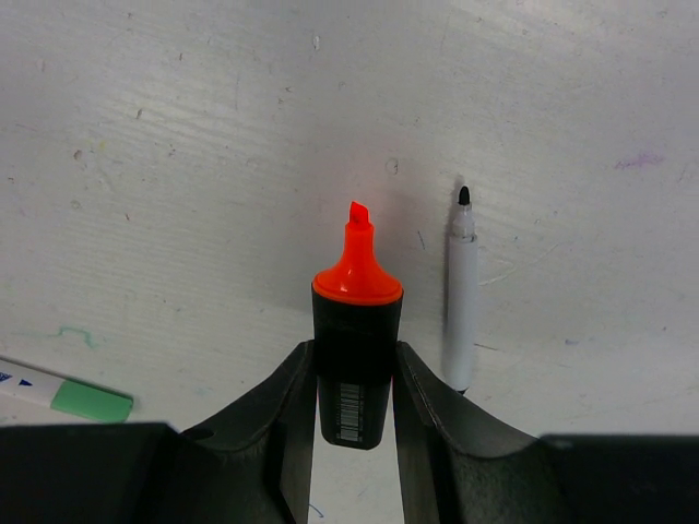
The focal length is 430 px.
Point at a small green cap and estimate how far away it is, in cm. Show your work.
Pixel: (79, 399)
Endpoints: (57, 393), (129, 412)
Size in pixels = √((129 − 57)² + (412 − 393)²) = 74 px
Physical size ≈ 3.1 cm
Depth = focal length × physical size ÷ size in pixels = 430 × 3.1 ÷ 74 = 18.0 cm
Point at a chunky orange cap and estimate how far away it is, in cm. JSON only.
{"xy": [357, 281], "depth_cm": 11.9}
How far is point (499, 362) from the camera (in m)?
0.174
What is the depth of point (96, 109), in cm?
13.0
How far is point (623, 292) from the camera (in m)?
0.154
